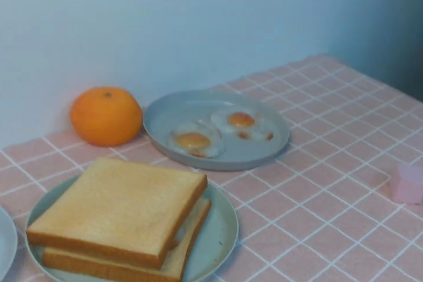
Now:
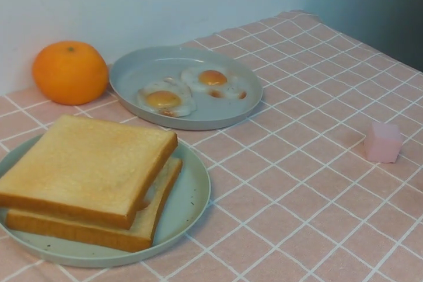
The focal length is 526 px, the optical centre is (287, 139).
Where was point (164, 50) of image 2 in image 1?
[194, 93]
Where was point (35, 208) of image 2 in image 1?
[71, 247]
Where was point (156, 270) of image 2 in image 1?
out of view
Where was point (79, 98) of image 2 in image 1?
[113, 140]
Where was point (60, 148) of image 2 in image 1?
[96, 188]
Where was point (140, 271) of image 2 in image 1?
out of view
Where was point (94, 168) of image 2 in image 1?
[127, 208]
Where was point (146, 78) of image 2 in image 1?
[176, 120]
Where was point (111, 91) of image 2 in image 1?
[144, 133]
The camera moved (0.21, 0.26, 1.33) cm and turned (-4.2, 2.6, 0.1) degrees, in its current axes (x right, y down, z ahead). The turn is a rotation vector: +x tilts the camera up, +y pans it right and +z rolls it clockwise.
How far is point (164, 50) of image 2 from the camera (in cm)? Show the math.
In image 1: (194, 93)
Lens distortion: small
With the camera's turn undone = (194, 93) rotated by (4.2, -2.6, -0.1) degrees = (168, 53)
Parallax in x = 168 - 164 = 4 px, too small to triangulate
Depth by eye: about 76.3 cm
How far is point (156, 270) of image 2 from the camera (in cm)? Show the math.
In image 1: out of view, so can't triangulate
Depth by eye: about 46.6 cm
